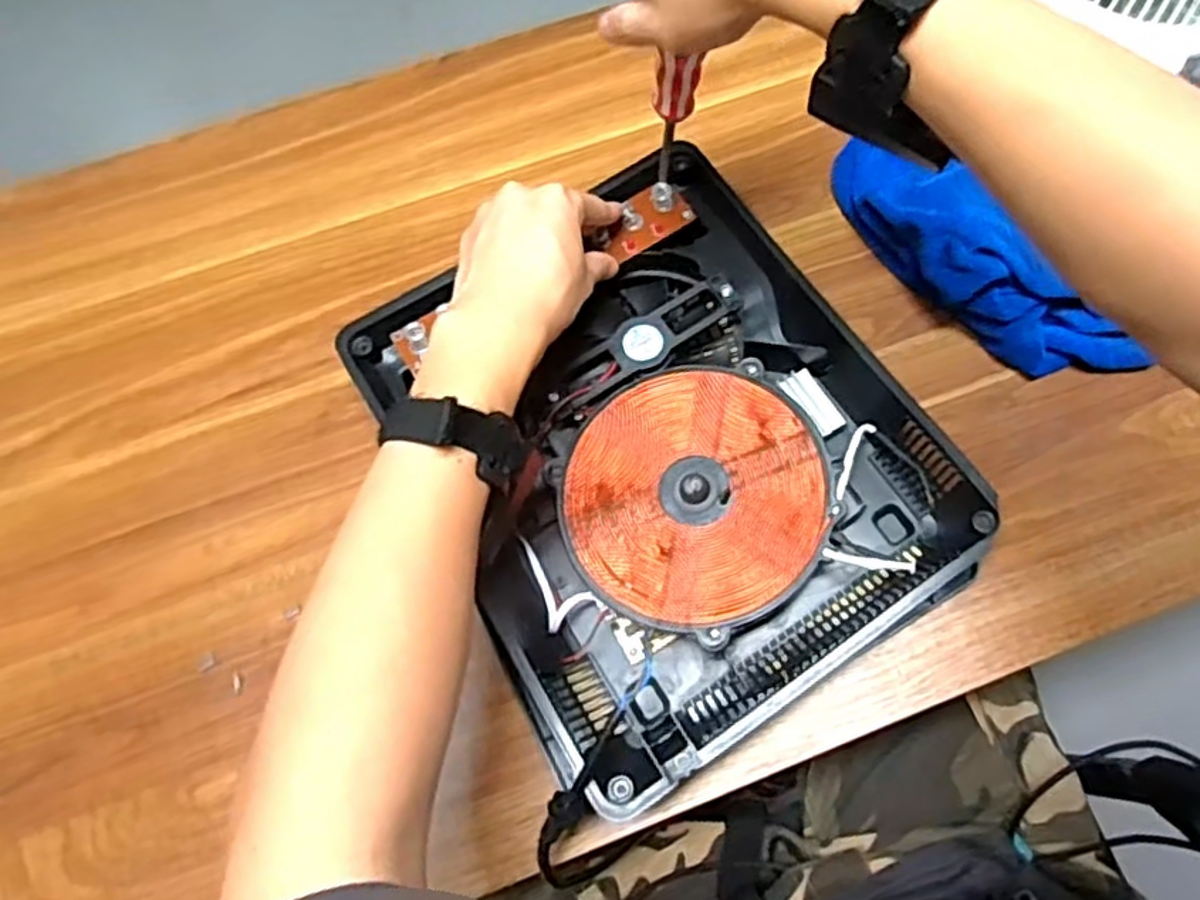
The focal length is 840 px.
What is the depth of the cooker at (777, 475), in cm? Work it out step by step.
Edge pixels: (674, 145), (1001, 524)
Physical size ≈ 30.8 cm
Size in pixels = √((1001 − 674)² + (524 − 145)²) = 501 px
Distance from the camera = focal length × physical size ÷ size in pixels = 840 × 30.8 ÷ 501 = 51.6 cm
